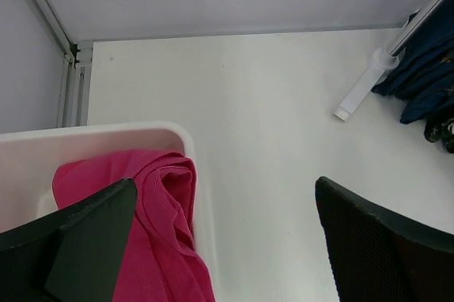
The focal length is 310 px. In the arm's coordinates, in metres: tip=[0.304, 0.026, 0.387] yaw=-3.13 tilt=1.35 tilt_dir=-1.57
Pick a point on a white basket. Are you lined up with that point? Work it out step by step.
White basket: at (9, 168)
Going straight down, the gripper lands at: (217, 269)
Gap right in the image ≈ -0.282 m
Gap up in the image ≈ 0.110 m
Image right, in the arm's axes = (cos(yaw), sin(yaw)) = (cos(-3.13), sin(-3.13)) = (-1.000, -0.012)
Image up, in the arm's axes = (-sin(yaw), cos(yaw)) = (0.012, -1.000)
Move = gap right · image right + gap up · image up = -0.282 · (-1.000, -0.012) + 0.110 · (0.012, -1.000) = (0.283, -0.107) m
Goal = tip + move = (0.304, 0.026) + (0.283, -0.107) = (0.587, -0.081) m
Length of the move = √(0.283² + (-0.107)²) = 0.303 m
Lined up (within 0.02 m)? 0.303 ≥ 0.02, so no
